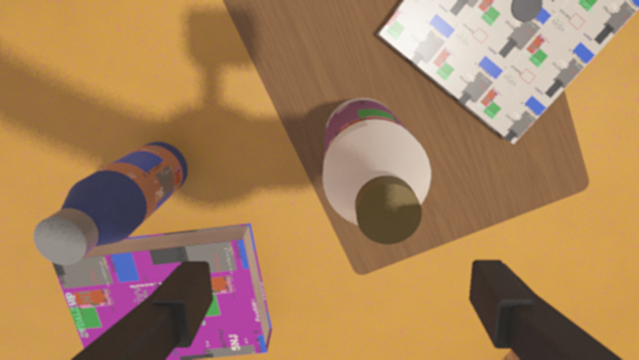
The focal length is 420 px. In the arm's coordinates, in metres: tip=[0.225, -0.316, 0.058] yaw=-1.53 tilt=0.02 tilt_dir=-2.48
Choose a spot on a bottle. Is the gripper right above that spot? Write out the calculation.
Bottle: at (374, 160)
Going straight down, the gripper lands at: (335, 187)
Error right in the picture ≈ 0.021 m
Error up in the picture ≈ 0.018 m
Picture right, in the arm's axes = (cos(yaw), sin(yaw)) = (cos(-1.53), sin(-1.53)) = (0.041, -0.999)
Picture up, in the arm's axes = (-sin(yaw), cos(yaw)) = (0.999, 0.041)
Move = error right × picture right + error up × picture up = 0.021 × (0.041, -0.999) + 0.018 × (0.999, 0.041) = (0.019, -0.020) m
Target = tip + move = (0.225, -0.316) + (0.019, -0.020) = (0.244, -0.336) m
Length of the move = √(0.019² + (-0.020)²) = 0.028 m
Lined up (within 0.02 m)? 0.028 ≥ 0.02, so no
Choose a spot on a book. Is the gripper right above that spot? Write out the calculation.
Book: at (149, 262)
Going straight down, the gripper lands at: (335, 187)
Error right in the picture ≈ -0.164 m
Error up in the picture ≈ -0.103 m
Picture right, in the arm's axes = (cos(yaw), sin(yaw)) = (cos(-1.53), sin(-1.53)) = (0.041, -0.999)
Picture up, in the arm's axes = (-sin(yaw), cos(yaw)) = (0.999, 0.041)
Move = error right × picture right + error up × picture up = -0.164 × (0.041, -0.999) + (-0.103) × (0.999, 0.041) = (-0.110, 0.160) m
Target = tip + move = (0.225, -0.316) + (-0.110, 0.160) = (0.115, -0.156) m
Length of the move = √((-0.110)² + 0.160²) = 0.194 m
Lined up (within 0.02 m)? 0.194 ≥ 0.02, so no
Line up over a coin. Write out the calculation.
Coin: at (525, 9)
Going straight down, the gripper lands at: (335, 187)
Error right in the picture ≈ 0.143 m
Error up in the picture ≈ 0.096 m
Picture right, in the arm's axes = (cos(yaw), sin(yaw)) = (cos(-1.53), sin(-1.53)) = (0.041, -0.999)
Picture up, in the arm's axes = (-sin(yaw), cos(yaw)) = (0.999, 0.041)
Move = error right × picture right + error up × picture up = 0.143 × (0.041, -0.999) + 0.096 × (0.999, 0.041) = (0.102, -0.139) m
Target = tip + move = (0.225, -0.316) + (0.102, -0.139) = (0.327, -0.455) m
Length of the move = √(0.102² + (-0.139)²) = 0.172 m
Lined up already (within 0.02 m)? 0.172 ≥ 0.02, so no
